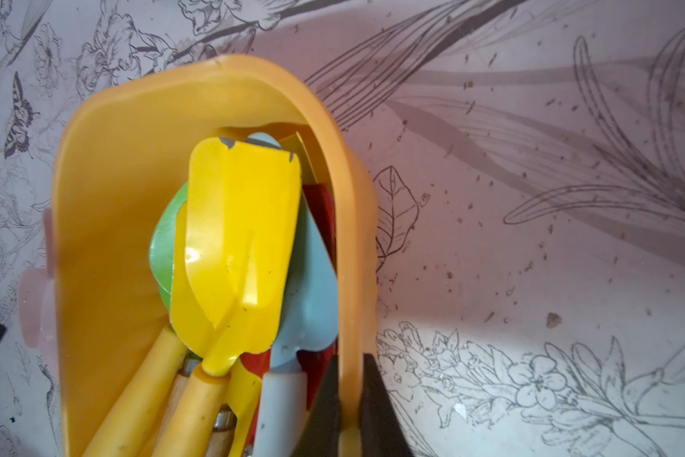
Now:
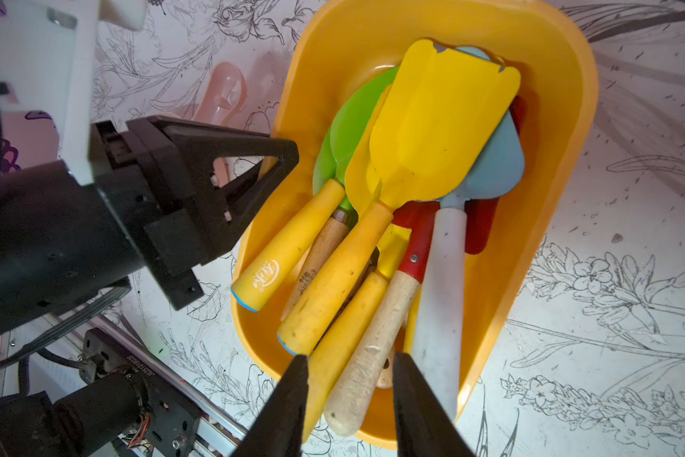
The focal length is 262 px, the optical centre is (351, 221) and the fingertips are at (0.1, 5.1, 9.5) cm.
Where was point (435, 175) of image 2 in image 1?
[266, 309]
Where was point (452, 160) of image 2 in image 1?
[276, 286]
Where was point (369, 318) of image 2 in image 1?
out of view
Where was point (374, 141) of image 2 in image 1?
[192, 274]
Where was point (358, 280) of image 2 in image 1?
out of view
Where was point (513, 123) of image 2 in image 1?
[316, 225]
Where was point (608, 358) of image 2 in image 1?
out of view
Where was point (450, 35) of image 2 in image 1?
[245, 117]
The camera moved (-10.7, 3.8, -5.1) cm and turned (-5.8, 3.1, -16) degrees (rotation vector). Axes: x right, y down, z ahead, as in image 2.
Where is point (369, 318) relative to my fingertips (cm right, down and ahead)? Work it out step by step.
Same point in image 1: out of view, so can't triangulate
Depth ~ 14.3 cm
Right of the camera ~ 1.0 cm
Down from the camera ~ 4.9 cm
From the fingertips = (right, down, depth) - fingertips = (1.0, 4.9, 14.3) - (0.1, 5.1, 9.5) = (0.9, -0.2, 4.8) cm
Between the fingers? no
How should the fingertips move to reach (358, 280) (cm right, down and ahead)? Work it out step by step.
Same point in image 1: out of view, so can't triangulate
Depth ~ 16.3 cm
Right of the camera ~ 0.5 cm
Down from the camera ~ 3.4 cm
From the fingertips = (right, down, depth) - fingertips = (0.5, 3.4, 16.3) - (0.1, 5.1, 9.5) = (0.4, -1.7, 6.8) cm
Between the fingers? no
